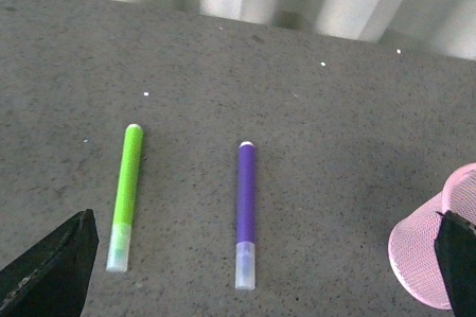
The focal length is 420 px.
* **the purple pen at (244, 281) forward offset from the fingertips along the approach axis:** 15.1 cm.
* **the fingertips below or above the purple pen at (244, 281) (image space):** Above.
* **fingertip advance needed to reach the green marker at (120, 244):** 16.8 cm.
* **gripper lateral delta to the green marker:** Left by 9.0 cm.
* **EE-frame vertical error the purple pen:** Down by 18.8 cm.
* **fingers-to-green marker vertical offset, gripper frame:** Down by 16.6 cm.
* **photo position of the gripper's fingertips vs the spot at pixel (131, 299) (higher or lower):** Higher.
